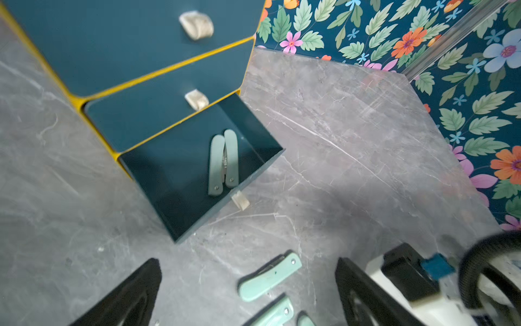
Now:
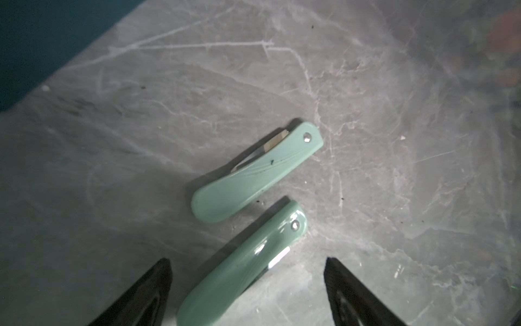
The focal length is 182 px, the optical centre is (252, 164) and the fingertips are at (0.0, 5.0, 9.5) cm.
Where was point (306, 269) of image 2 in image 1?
out of view
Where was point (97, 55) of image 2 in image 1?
[212, 221]
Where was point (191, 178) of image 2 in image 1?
[239, 277]
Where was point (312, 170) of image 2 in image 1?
[297, 279]
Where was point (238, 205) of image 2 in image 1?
[258, 293]
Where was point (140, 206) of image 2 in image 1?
[217, 288]
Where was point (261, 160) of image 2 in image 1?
[270, 271]
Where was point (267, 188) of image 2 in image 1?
[273, 287]
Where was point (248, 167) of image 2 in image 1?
[264, 274]
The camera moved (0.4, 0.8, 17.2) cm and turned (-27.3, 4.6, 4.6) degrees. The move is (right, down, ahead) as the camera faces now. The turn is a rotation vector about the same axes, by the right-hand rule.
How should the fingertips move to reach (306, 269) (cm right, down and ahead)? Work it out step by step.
Same point in image 1: out of view, so can't triangulate
Depth ≈ 13.2 cm
Right of the camera ≈ 4.0 cm
Down from the camera ≈ 7.2 cm
From the fingertips = (right, down, depth) - fingertips = (4.0, 7.2, 13.2) - (0.0, 5.0, 9.5) = (4.0, 2.2, 3.7) cm
Between the fingers? no
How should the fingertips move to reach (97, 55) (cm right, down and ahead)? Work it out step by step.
Same point in image 1: (212, 221)
Lens distortion: small
With the camera's turn undone = (212, 221) rotated by (27.3, -4.6, -4.6) degrees = (199, 136)
Disparity in x = 199 - 97 = 102 px
Pixels from centre = 199 - 252 = -53 px
Depth = (focal length · move right - pixels from centre · move ahead) / disparity = (182 · 0.4 - (-53) · 17.2) / 102 = (72.8 - (-911.6)) / 102 = 984.4 / 102 = 9.7 cm
Right of the camera ≈ -8.2 cm
Down from the camera ≈ -5.4 cm
From the fingertips = (right, down, depth) - fingertips = (-8.2, -5.4, 9.7) - (0.0, 5.0, 9.5) = (-8.2, -10.4, 0.2) cm
Between the fingers? no
